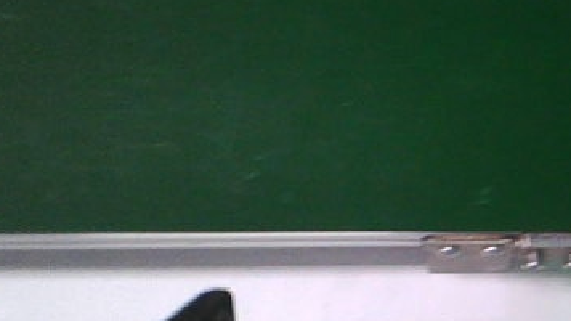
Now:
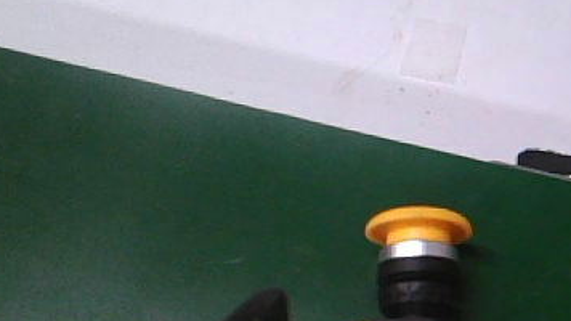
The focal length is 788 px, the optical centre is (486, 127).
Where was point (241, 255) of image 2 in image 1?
[171, 2]
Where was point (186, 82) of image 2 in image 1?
out of view
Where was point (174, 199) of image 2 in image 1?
out of view
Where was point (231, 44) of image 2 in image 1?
out of view
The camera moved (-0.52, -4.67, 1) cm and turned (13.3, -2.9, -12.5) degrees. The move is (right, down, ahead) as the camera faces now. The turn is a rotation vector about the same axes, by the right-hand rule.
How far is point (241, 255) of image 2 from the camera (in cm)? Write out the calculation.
Same point in image 1: (171, 2)
Lens distortion: small
With the camera's turn undone = (171, 2) rotated by (-13.3, 2.9, 12.5) degrees = (235, 127)
Parallax in y = 127 − 255 = -128 px
Pixels from centre = 127 − 127 = 0 px
Depth = (focal length × move down − pixels from centre × move ahead) / parallax = (788 × (-4.67) − 0 × 1) / (-128) = (-3679.96 − 0) / (-128) = -3679.96 / (-128) = 28.7 cm
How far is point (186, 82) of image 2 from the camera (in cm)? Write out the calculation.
Same point in image 1: out of view, so can't triangulate
Depth ≈ 40.4 cm
